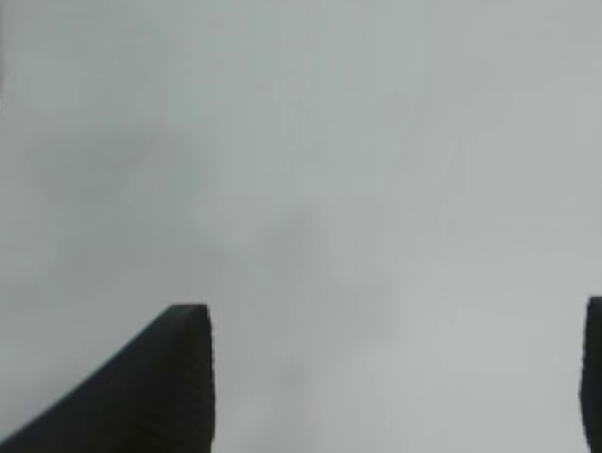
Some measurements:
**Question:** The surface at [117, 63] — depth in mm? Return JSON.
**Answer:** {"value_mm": 496}

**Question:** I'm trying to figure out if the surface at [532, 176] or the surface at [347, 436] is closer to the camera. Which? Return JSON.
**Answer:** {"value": "surface at [347, 436]"}

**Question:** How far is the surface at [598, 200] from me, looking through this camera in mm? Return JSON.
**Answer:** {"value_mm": 405}

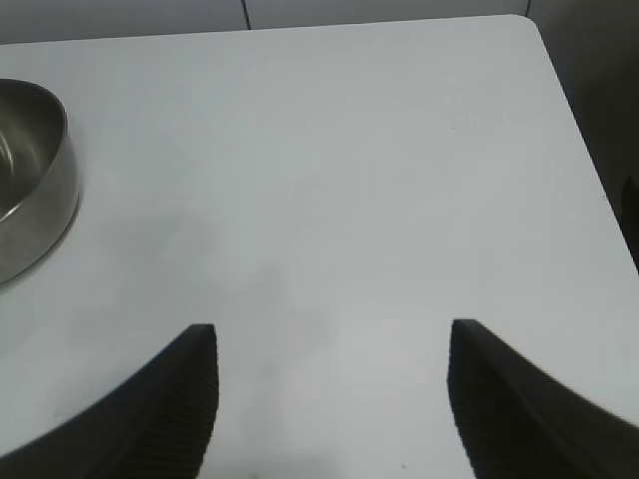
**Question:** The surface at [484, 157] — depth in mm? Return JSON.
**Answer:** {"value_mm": 491}

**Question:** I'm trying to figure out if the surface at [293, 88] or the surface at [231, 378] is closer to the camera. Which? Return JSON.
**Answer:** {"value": "surface at [231, 378]"}

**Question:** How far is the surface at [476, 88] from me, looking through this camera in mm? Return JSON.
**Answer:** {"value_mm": 557}

